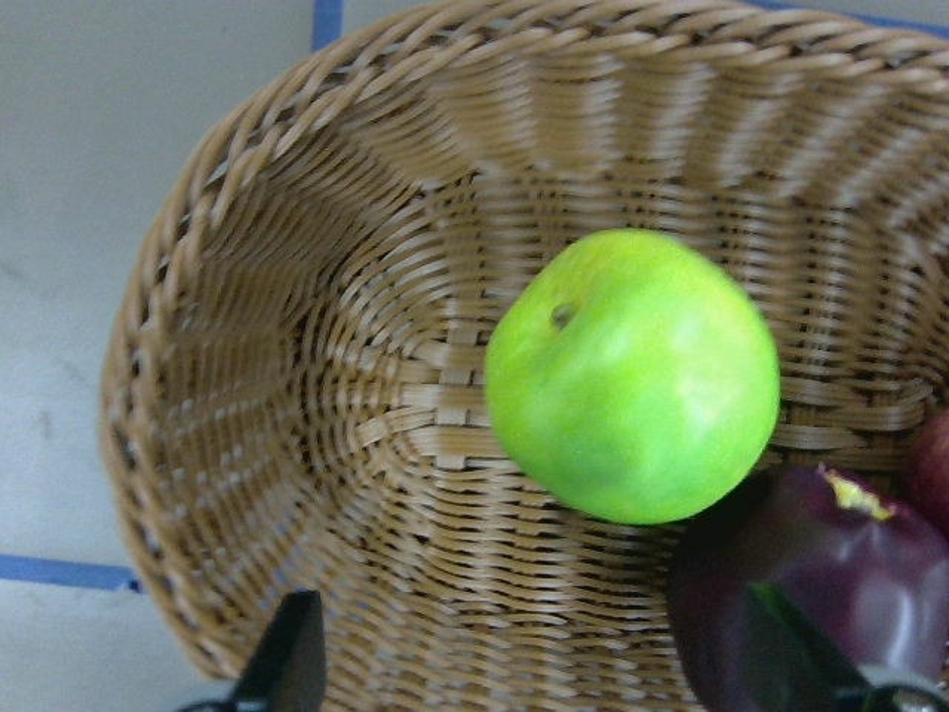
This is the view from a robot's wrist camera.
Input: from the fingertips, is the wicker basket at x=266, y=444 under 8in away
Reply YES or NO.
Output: YES
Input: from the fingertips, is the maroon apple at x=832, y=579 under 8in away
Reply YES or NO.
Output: YES
